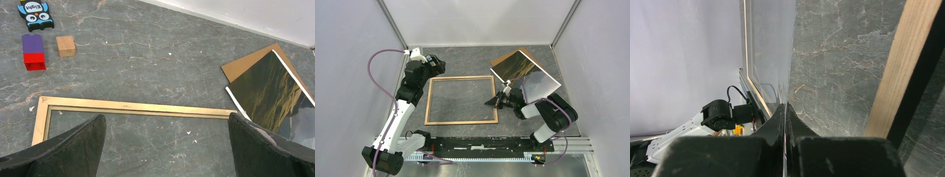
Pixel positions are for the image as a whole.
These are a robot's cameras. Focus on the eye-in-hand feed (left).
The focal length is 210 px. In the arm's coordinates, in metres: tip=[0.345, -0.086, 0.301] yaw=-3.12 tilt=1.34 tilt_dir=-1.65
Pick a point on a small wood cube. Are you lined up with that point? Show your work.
Small wood cube: pixel (66, 46)
Where the gripper would land if lowered vertically: (108, 164)
Gap right in the picture ≈ -0.110 m
Gap up in the picture ≈ 0.211 m
Picture right, in the arm's axes = (cos(yaw), sin(yaw)) = (cos(-3.12), sin(-3.12)) = (-1.000, -0.022)
Picture up, in the arm's axes = (-sin(yaw), cos(yaw)) = (0.022, -1.000)
Move = gap right · picture right + gap up · picture up = -0.110 · (-1.000, -0.022) + 0.211 · (0.022, -1.000) = (0.115, -0.209) m
New position = tip + move = (0.345, -0.086) + (0.115, -0.209) = (0.460, -0.295) m
Distance to move = √(0.115² + (-0.209)²) = 0.239 m
Lined up (within 0.02 m)? 0.239 ≥ 0.02, so no
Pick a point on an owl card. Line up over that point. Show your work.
Owl card: pixel (35, 13)
Where the gripper would land if lowered vertically: (108, 164)
Gap right in the picture ≈ -0.179 m
Gap up in the picture ≈ 0.277 m
Picture right, in the arm's axes = (cos(yaw), sin(yaw)) = (cos(-3.12), sin(-3.12)) = (-1.000, -0.022)
Picture up, in the arm's axes = (-sin(yaw), cos(yaw)) = (0.022, -1.000)
Move = gap right · picture right + gap up · picture up = -0.179 · (-1.000, -0.022) + 0.277 · (0.022, -1.000) = (0.185, -0.273) m
New position = tip + move = (0.345, -0.086) + (0.185, -0.273) = (0.530, -0.359) m
Distance to move = √(0.185² + (-0.273)²) = 0.330 m
Lined up to begin with (within 0.02 m)? 0.330 ≥ 0.02, so no
